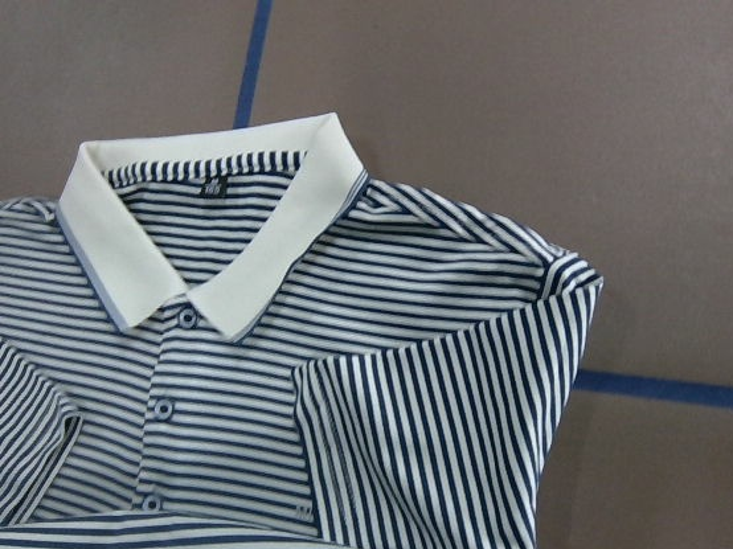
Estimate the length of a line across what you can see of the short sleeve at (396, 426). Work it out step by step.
True size ≈ 12.2 cm
Edges: (297, 409), (546, 452)
Size in the image = √((546 - 297)² + (452 - 409)²) = 253 px
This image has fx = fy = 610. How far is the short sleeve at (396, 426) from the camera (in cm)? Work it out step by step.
Depth = focal length × true size / size in the image = 610 × 12.2 / 253 = 29.4 cm
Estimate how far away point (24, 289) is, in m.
0.362
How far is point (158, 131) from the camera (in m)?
0.367
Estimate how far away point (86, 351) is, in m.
0.345
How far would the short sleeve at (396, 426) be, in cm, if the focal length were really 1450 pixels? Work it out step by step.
Depth = focal length × true size / size in the image = 1450 × 12.2 / 253 = 69.9 cm
